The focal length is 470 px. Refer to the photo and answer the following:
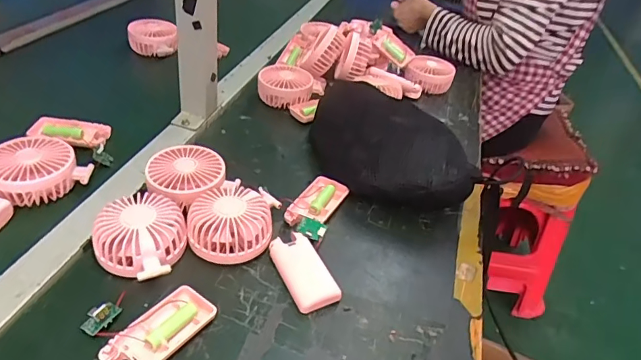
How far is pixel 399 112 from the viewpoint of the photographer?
603 millimetres

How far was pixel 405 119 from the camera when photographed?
1.956 feet

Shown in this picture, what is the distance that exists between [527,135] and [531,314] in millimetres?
550

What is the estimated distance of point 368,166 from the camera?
0.56 m

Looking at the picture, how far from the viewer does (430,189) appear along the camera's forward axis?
539mm

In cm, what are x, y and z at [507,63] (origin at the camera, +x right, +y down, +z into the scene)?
(38.7, -24.0, 97.0)

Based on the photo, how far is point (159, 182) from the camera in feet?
1.68

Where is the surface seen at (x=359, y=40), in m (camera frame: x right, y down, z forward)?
(0.066, -0.234, 0.789)

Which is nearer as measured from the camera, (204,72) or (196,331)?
(196,331)

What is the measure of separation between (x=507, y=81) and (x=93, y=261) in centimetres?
88.9

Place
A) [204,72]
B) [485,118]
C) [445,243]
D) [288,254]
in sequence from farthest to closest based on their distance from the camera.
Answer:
[485,118] > [204,72] > [445,243] > [288,254]

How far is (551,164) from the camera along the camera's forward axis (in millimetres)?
1104

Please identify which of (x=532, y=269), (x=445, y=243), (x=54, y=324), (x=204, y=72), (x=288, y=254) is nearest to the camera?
(x=54, y=324)

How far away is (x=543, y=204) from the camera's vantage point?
1158mm

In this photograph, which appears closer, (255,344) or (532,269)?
(255,344)

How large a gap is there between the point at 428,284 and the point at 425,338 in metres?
0.07

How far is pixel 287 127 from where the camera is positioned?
70.3 centimetres

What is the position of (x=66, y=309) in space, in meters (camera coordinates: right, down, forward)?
(-0.226, 0.116, 0.418)

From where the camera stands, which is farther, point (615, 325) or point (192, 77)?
point (615, 325)

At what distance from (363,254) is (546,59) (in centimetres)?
72.1

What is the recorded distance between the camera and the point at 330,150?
593 millimetres

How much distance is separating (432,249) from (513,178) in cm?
67.6

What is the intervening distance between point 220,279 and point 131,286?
0.08 m
